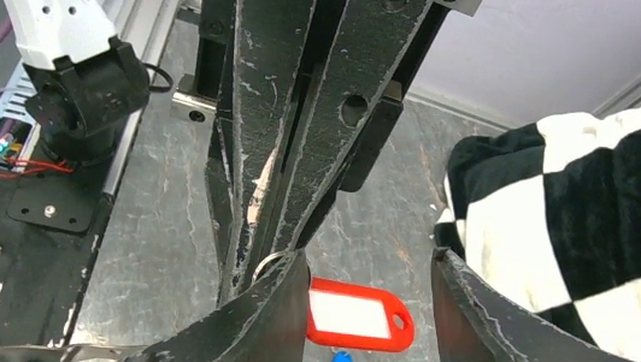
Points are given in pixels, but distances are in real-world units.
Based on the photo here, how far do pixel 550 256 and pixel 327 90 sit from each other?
1.566 ft

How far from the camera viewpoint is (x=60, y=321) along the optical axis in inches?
18.88

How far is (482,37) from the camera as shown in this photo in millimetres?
786

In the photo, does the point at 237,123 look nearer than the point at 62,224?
Yes

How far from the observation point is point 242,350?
0.078 meters

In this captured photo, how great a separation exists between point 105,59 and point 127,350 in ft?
0.841

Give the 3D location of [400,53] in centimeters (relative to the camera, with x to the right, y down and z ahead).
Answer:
(2.2, -3.5, 14.3)

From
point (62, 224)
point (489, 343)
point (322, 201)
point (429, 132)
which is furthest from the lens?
point (429, 132)

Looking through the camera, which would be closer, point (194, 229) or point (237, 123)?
point (237, 123)

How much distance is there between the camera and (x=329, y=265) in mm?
601

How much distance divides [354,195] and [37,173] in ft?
1.127

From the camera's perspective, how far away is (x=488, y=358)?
0.071 m

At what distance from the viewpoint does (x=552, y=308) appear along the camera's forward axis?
0.532 m

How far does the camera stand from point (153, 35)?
677mm

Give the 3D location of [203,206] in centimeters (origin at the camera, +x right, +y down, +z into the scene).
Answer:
(-12.6, 2.8, 58.5)

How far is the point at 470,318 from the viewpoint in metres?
0.089

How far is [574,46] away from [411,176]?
1.119 feet

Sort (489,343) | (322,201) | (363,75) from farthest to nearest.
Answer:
(322,201) > (363,75) > (489,343)

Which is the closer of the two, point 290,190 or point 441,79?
point 290,190

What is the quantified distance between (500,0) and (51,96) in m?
0.582

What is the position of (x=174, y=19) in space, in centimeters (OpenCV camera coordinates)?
(-18.7, -20.9, 70.8)

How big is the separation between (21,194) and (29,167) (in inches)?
1.13

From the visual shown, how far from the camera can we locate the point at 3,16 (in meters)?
0.615
